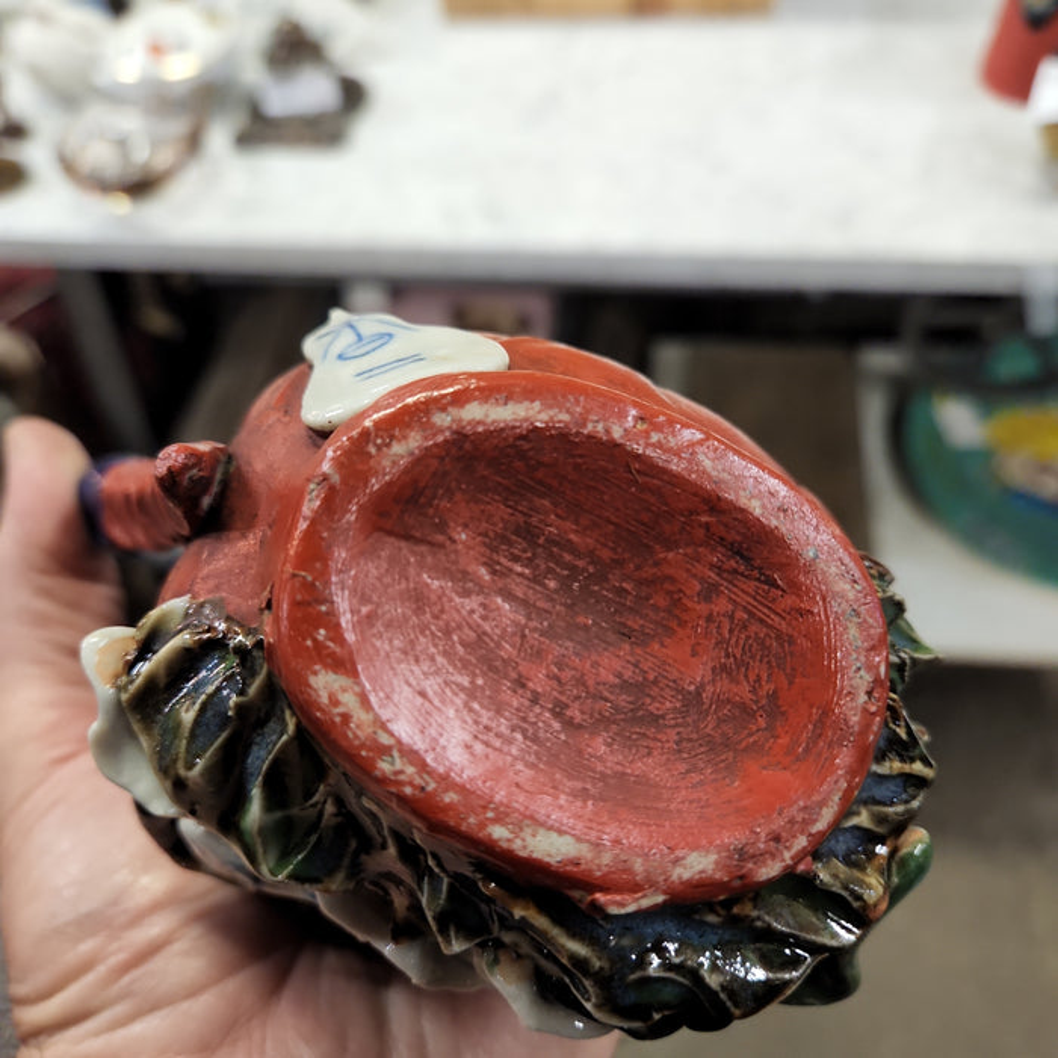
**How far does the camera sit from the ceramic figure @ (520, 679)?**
20.2 centimeters.

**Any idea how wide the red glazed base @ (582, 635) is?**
8.2 centimeters.

